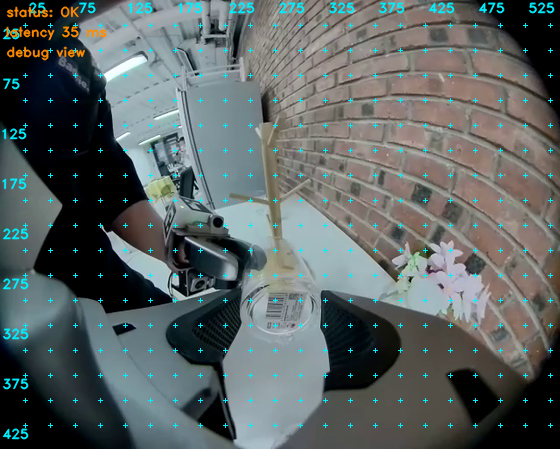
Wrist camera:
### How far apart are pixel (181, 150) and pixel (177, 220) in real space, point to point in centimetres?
546.1

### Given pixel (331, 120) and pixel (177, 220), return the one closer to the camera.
pixel (177, 220)

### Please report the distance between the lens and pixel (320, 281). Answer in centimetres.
32.9

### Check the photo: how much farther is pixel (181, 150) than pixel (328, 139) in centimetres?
316.2

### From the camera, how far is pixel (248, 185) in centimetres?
103.1

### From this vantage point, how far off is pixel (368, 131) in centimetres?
27.1

